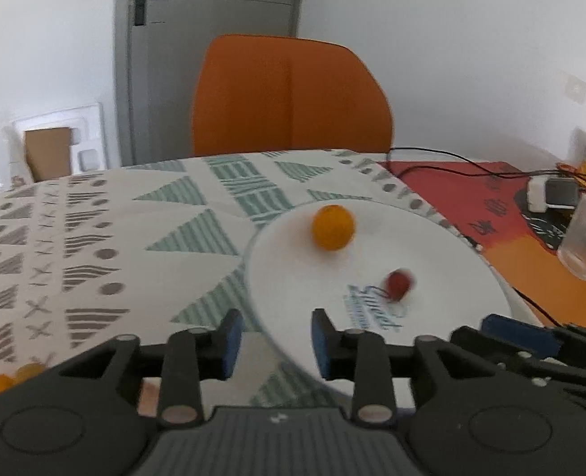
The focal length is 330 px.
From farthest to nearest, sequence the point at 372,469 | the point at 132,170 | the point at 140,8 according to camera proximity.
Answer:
1. the point at 140,8
2. the point at 132,170
3. the point at 372,469

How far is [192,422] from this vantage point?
56 millimetres

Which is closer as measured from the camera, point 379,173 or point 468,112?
point 379,173

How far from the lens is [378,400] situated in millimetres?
65

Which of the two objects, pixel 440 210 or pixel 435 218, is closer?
pixel 435 218

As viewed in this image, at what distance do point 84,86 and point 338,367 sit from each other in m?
1.583

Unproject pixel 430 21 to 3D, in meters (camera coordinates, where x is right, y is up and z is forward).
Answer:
(0.426, 0.656, 0.791)

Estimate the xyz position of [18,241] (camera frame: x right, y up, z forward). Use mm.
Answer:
(-265, -3, 241)

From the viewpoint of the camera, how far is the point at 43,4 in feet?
2.716

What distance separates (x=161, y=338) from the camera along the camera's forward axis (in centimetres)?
19.8

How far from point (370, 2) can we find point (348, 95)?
2.036ft

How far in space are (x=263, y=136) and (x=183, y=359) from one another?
2.064 ft

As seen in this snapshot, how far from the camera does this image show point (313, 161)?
17.97 inches

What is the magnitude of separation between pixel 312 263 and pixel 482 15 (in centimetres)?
86.8

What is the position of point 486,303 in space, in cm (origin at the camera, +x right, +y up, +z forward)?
(15.6, -5.2, 23.2)

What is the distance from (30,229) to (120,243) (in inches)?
4.51

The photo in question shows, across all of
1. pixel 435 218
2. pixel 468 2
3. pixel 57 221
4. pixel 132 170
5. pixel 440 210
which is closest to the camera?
pixel 57 221

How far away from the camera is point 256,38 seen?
618 millimetres

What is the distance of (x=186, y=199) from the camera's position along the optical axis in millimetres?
330

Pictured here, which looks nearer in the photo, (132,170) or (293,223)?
(293,223)

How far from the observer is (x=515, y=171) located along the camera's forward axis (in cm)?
62.7

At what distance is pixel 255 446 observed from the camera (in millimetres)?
50

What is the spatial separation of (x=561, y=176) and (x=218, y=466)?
0.691 metres
